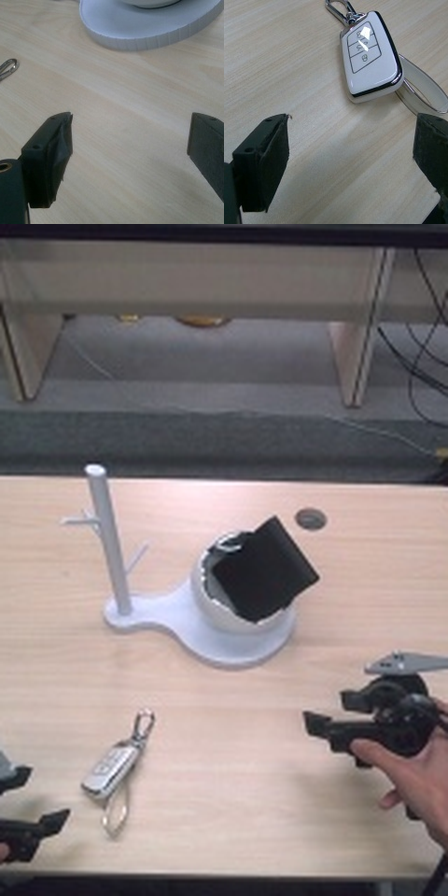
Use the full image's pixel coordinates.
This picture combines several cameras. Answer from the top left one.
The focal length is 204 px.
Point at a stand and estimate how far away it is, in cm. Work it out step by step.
Location: (147, 23)
Endpoints: (84, 25), (206, 25)
Size in the image = 206 - 84 = 122 px
Actual size ≈ 12.8 cm
Depth = focal length × actual size / size in the image = 204 × 12.8 / 122 = 21.4 cm
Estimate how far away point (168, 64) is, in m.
0.189
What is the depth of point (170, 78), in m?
0.181
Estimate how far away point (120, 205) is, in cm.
14.2
